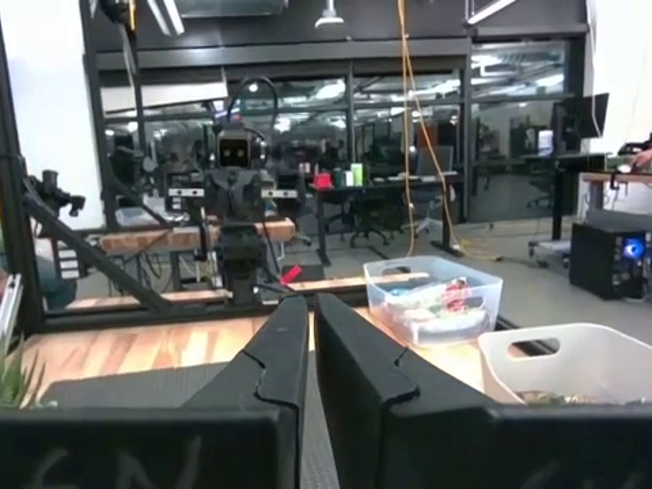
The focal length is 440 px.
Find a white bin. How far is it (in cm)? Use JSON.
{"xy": [409, 298], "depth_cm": 68.8}
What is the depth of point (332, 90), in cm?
507.9
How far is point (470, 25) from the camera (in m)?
4.732
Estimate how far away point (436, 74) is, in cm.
496.0
